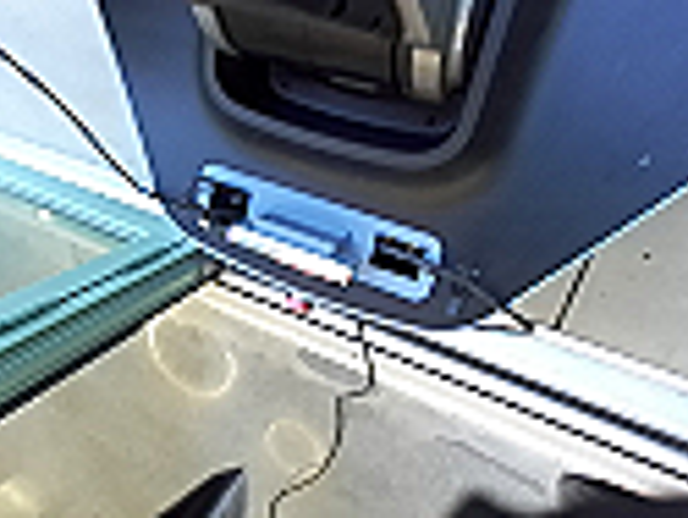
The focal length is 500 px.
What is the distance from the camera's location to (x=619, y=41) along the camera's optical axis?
30.7cm

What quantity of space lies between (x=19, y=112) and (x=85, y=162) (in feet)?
0.68

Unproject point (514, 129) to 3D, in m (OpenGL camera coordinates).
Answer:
(0.114, 0.087, -0.336)

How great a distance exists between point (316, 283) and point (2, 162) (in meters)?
1.06

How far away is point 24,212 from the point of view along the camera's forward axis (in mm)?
1026

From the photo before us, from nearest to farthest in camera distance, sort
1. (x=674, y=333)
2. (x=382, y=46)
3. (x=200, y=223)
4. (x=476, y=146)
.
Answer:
(x=382, y=46) → (x=476, y=146) → (x=200, y=223) → (x=674, y=333)

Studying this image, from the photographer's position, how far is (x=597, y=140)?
12.65 inches

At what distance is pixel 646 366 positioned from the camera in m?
0.60

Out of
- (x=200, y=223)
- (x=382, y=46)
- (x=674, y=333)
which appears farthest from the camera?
(x=674, y=333)

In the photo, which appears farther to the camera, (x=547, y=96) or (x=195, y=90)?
(x=195, y=90)

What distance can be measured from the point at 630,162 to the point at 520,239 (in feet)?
0.27

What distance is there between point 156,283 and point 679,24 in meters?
0.73

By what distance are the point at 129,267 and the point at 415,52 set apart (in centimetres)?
65.1

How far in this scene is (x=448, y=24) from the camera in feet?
0.84

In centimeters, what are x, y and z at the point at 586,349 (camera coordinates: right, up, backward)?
(30.2, -11.4, -62.7)

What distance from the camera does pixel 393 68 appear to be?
287 millimetres

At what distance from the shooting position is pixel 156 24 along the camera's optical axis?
42.8 cm

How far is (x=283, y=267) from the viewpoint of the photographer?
1.406 ft

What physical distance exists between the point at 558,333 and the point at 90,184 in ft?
3.03

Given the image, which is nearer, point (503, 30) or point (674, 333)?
point (503, 30)

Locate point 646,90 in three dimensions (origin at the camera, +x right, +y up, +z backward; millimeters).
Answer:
(185, 103, -308)

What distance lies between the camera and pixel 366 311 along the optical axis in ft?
1.36

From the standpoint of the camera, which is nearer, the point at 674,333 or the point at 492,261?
the point at 492,261
